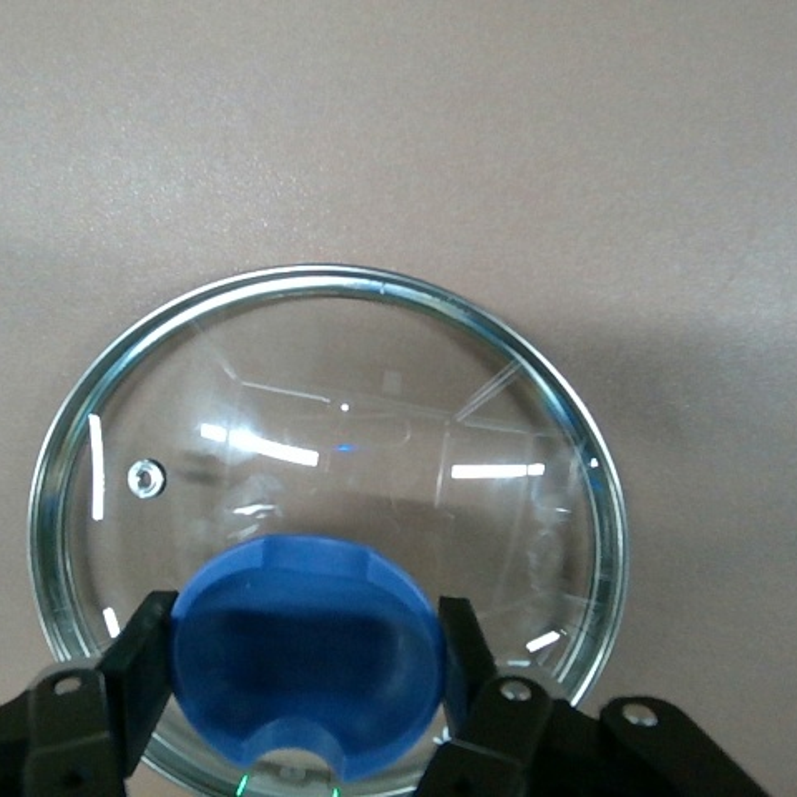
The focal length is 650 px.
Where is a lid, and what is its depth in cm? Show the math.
Location: (346, 402)
Edge pixels: (43, 448), (619, 497)
Span in the image = sqrt((619 - 43)^2 + (497 - 448)^2) = 578 px
True span: about 16.8 cm
Depth = focal length * true span / span in the image = 650 * 16.8 / 578 = 18.9 cm
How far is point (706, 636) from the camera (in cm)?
19.5
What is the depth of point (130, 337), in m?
0.185
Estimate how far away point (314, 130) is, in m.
0.177
